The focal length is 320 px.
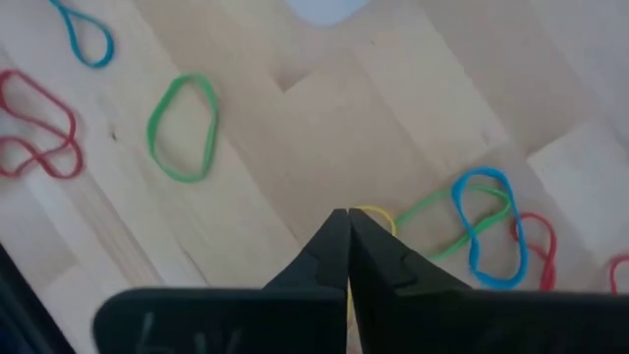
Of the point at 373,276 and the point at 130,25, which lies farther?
the point at 130,25

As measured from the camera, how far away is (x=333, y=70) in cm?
19.2

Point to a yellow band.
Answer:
(373,213)

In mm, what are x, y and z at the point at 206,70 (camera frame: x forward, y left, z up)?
(202, 67, 68)

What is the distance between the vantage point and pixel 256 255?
0.21m

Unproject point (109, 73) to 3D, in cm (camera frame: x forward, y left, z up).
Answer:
(20.9, 13.4, 6.9)

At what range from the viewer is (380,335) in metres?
0.07

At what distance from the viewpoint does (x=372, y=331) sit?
0.07m

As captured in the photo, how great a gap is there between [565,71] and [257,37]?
179 mm

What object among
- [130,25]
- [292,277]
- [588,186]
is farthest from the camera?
[130,25]

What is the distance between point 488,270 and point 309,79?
0.518 feet

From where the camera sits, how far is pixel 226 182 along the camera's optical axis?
205 millimetres

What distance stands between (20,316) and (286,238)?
0.672 ft

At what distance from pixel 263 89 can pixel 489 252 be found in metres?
0.17

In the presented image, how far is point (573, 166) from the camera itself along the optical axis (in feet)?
0.59

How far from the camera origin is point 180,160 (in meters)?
0.21

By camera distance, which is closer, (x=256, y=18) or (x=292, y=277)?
(x=292, y=277)

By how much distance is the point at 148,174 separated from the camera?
0.21 meters
